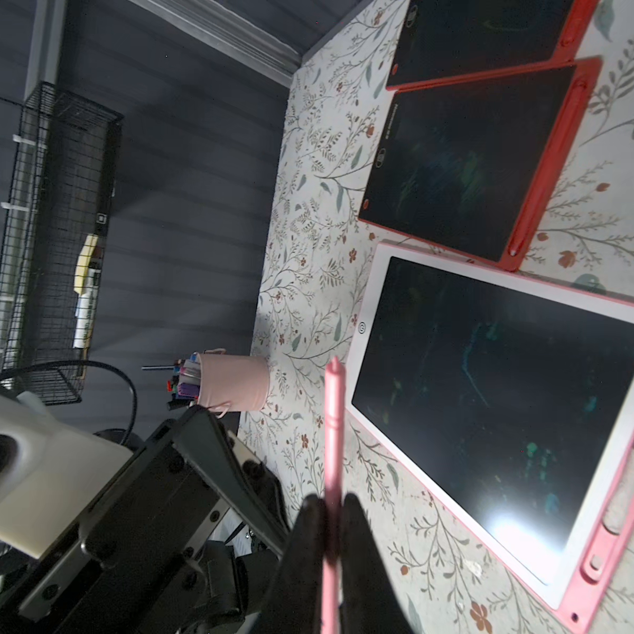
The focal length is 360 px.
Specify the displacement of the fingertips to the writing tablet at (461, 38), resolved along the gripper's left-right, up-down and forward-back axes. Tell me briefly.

11.8 centimeters right, 15.4 centimeters up and 35.1 centimeters forward, relative to the hand.

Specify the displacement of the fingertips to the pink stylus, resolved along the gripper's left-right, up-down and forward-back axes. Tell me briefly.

0.0 centimeters right, 2.1 centimeters up and 0.5 centimeters forward, relative to the hand.

